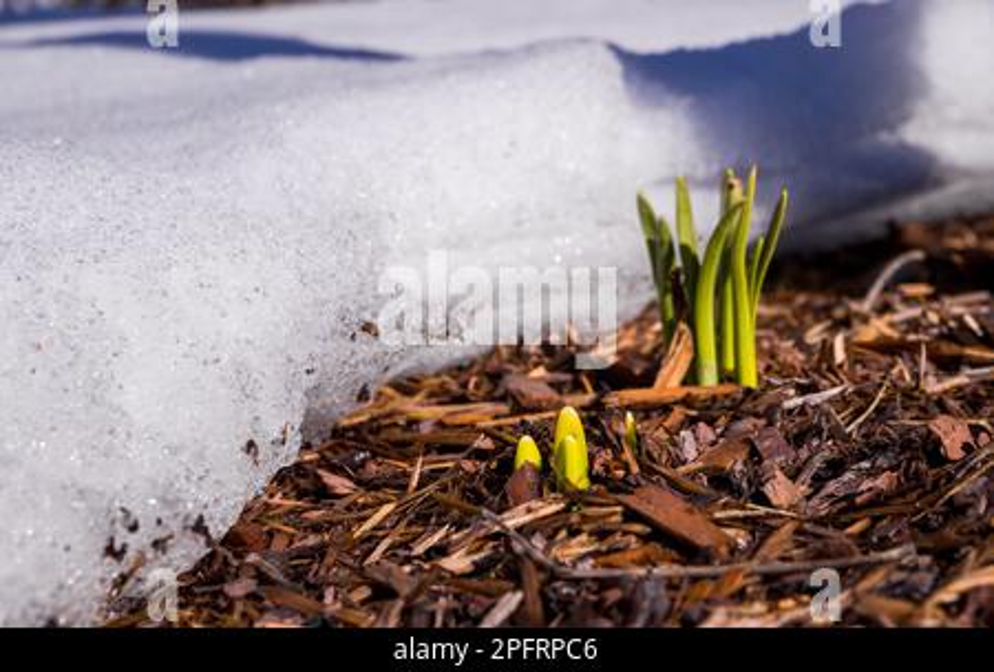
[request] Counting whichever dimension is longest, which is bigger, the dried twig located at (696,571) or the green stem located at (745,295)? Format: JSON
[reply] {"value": "dried twig"}
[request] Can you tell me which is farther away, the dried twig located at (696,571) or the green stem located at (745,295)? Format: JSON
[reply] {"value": "green stem"}
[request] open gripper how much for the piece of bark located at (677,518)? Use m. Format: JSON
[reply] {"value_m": 0.015}
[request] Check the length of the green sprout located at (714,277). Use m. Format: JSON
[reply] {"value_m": 0.095}
